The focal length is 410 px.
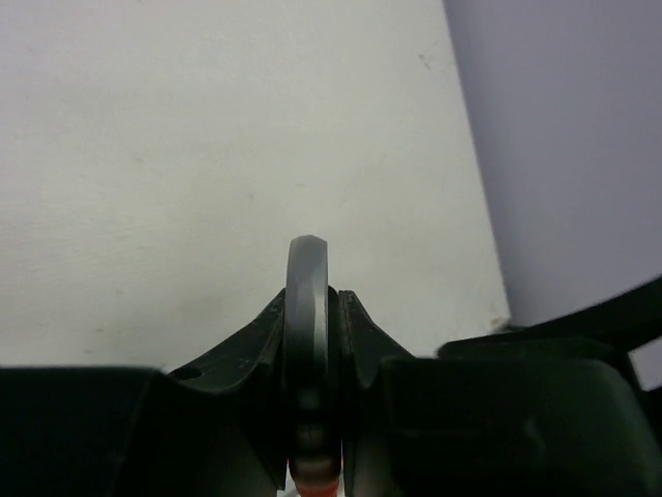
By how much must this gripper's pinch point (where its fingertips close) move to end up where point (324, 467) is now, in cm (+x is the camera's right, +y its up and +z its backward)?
(0.3, -3.8, 4.7)

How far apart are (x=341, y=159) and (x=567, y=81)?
16.57 inches

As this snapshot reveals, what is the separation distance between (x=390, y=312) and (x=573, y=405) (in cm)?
46.1

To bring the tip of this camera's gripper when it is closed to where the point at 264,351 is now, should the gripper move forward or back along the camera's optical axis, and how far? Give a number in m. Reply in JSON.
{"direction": "back", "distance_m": 0.062}

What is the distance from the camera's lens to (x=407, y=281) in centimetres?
51.3

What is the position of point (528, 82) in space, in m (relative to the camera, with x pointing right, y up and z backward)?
(0.323, 0.285, -0.665)

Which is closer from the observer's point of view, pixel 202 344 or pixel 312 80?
pixel 202 344

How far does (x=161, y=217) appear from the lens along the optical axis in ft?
1.078

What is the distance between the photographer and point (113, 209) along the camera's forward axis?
30.6 centimetres

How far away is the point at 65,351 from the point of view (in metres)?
0.276

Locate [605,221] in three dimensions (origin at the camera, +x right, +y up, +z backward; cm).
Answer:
(42.0, 5.0, -61.7)

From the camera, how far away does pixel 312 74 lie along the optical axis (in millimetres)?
453

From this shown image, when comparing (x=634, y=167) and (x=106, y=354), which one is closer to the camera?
(x=106, y=354)

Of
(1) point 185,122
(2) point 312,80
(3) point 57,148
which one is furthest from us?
(2) point 312,80

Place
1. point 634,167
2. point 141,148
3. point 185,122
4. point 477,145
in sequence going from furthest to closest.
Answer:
point 477,145 → point 634,167 → point 185,122 → point 141,148

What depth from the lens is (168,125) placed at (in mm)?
341

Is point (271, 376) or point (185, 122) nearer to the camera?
point (271, 376)

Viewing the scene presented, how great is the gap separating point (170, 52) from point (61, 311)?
232mm

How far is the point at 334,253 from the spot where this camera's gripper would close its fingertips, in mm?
293

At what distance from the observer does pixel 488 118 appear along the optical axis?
0.714 m

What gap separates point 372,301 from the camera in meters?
0.470

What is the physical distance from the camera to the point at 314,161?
440mm

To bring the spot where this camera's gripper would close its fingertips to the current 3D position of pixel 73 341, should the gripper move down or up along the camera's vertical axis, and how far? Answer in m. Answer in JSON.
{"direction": "down", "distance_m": 0.045}

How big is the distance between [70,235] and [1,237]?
1.52 inches

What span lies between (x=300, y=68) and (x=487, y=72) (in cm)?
42.4

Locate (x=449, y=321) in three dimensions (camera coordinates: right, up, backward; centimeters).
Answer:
(16.1, -9.4, -56.2)

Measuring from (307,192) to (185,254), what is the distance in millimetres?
148
